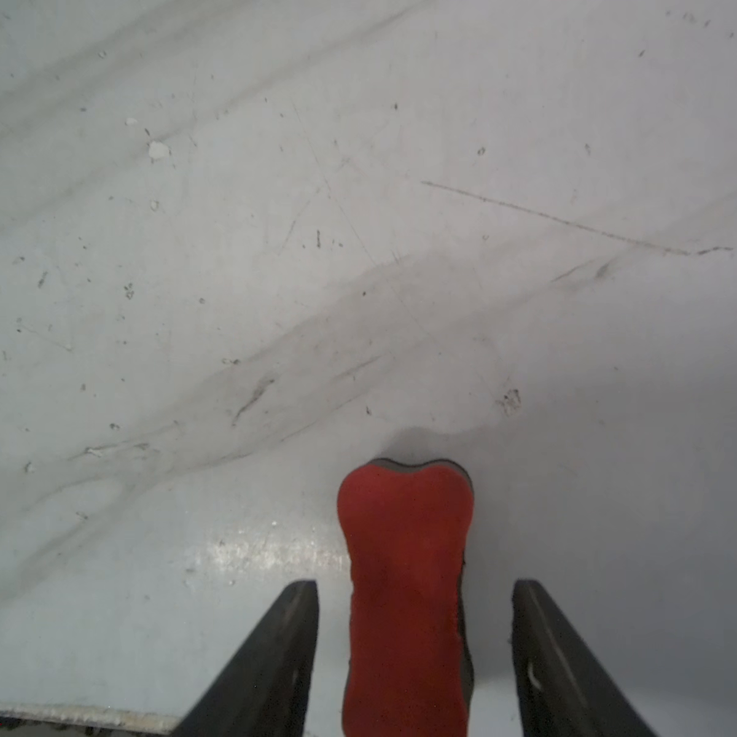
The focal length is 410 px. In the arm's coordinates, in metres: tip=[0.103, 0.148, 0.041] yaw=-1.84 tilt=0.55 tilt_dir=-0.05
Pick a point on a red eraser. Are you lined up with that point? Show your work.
Red eraser: pixel (403, 574)
Where the gripper would land: (421, 583)
Gap right in the picture ≈ -0.004 m
Gap up in the picture ≈ 0.001 m
Picture right, in the arm's axes = (cos(yaw), sin(yaw)) = (cos(-1.84), sin(-1.84)) = (-0.266, -0.964)
Picture up, in the arm's axes = (-sin(yaw), cos(yaw)) = (0.964, -0.266)
Move = gap right × picture right + gap up × picture up = -0.004 × (-0.266, -0.964) + 0.001 × (0.964, -0.266) = (0.002, 0.004) m
New position = tip + move = (0.103, 0.148) + (0.002, 0.004) = (0.105, 0.152) m
Length of the move = √(0.002² + 0.004²) = 0.004 m
Lined up (within 0.02 m)? 0.004 < 0.02, so yes
